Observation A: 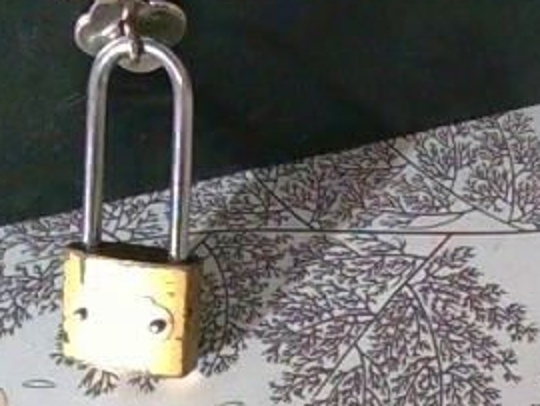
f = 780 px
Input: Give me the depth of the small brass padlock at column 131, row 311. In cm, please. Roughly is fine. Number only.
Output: 18
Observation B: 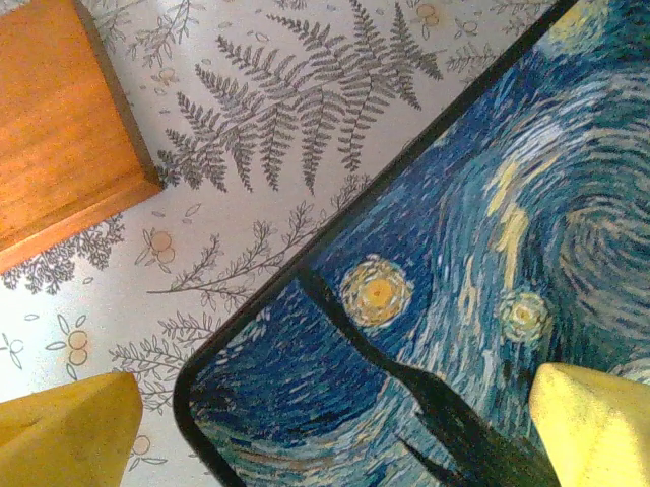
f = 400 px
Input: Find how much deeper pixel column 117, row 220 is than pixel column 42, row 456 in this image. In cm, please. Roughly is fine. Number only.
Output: 13
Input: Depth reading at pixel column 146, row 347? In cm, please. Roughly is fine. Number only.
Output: 19
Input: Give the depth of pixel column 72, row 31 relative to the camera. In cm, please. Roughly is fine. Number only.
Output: 20
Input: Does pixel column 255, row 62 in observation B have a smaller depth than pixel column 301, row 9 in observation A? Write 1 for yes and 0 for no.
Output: 0
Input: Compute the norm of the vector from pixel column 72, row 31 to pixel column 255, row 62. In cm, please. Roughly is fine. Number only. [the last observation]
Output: 9
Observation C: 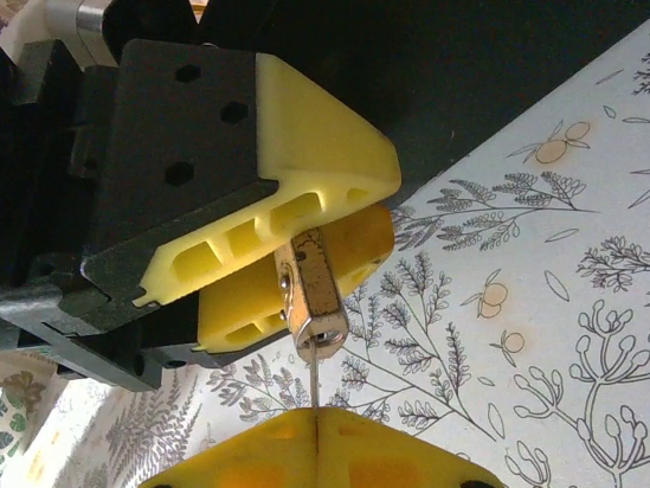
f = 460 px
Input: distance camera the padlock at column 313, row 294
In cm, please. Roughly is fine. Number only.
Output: 10
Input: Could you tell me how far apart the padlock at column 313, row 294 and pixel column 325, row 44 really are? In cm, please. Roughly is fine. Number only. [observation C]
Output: 8
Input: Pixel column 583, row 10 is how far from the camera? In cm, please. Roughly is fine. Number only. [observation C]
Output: 16
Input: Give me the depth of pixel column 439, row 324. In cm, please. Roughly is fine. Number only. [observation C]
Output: 18
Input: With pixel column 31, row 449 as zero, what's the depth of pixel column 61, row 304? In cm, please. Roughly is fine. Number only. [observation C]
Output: -47
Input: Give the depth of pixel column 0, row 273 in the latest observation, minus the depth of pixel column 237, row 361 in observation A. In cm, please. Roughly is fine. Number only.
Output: -10
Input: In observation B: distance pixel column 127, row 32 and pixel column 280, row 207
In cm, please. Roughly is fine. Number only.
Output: 14
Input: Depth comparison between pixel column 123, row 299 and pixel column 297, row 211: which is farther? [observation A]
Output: pixel column 297, row 211
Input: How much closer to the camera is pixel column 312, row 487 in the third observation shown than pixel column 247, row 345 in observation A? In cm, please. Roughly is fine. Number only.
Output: 13
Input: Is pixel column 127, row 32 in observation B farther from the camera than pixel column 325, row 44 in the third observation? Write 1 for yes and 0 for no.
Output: 1
